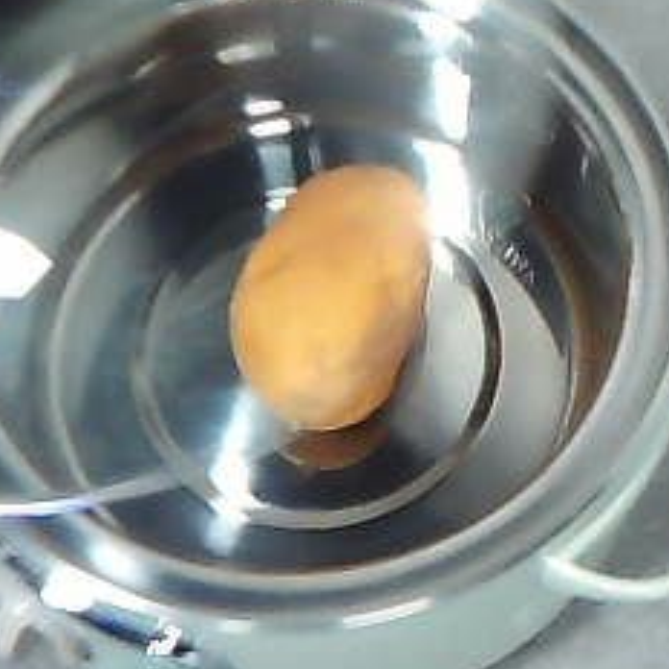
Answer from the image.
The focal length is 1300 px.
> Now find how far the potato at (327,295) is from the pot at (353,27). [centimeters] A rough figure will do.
10
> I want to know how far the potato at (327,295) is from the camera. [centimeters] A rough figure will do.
42
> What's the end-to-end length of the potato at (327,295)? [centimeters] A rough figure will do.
9
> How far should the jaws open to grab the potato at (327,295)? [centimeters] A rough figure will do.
6
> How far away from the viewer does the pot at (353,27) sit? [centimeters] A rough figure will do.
45
